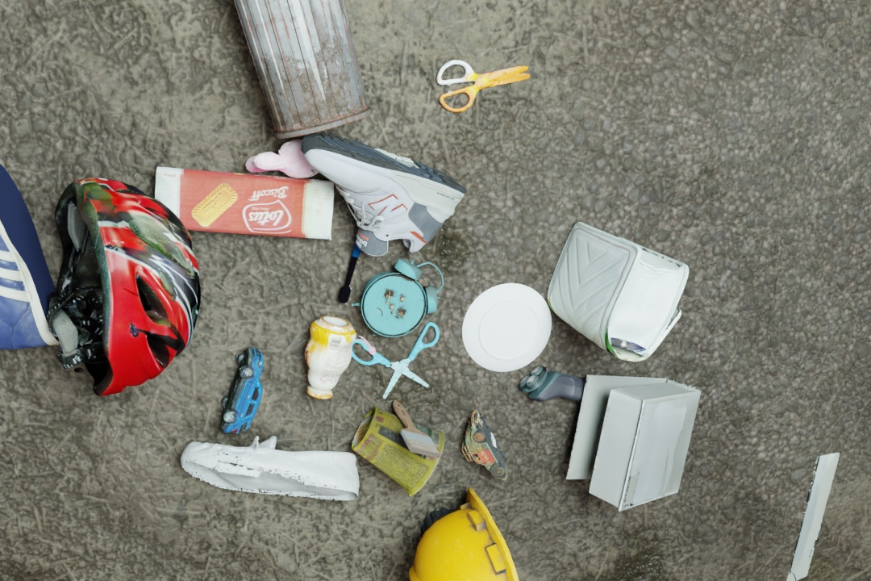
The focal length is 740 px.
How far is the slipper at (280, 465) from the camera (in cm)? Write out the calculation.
Opposite edges: (180, 457), (358, 474)
Actual span across the view ≈ 24.8 cm
Span in pixels = √((358 - 180)² + (474 - 457)²) = 179 px
Distance from the camera = focal length · actual span / span in pixels = 740 · 24.8 / 179 = 102.5 cm
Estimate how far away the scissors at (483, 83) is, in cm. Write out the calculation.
Opposite edges: (436, 76), (530, 76)
Actual span across the view ≈ 12.2 cm
Span in pixels = 530 - 436 = 94 px
Distance from the camera = focal length · actual span / span in pixels = 740 · 12.2 / 94 = 96.0 cm
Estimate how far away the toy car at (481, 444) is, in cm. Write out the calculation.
Opposite edges: (467, 422), (504, 480)
Actual span across the view ≈ 10.1 cm
Span in pixels = √((504 - 467)² + (480 - 422)²) = 69 px
Distance from the camera = focal length · actual span / span in pixels = 740 · 10.1 / 69 = 108.3 cm
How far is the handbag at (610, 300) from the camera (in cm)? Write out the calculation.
Opposite edges: (553, 270), (677, 321)
Actual span across the view ≈ 17.7 cm
Span in pixels = √((677 - 553)² + (321 - 270)²) = 134 px
Distance from the camera = focal length · actual span / span in pixels = 740 · 17.7 / 134 = 97.7 cm
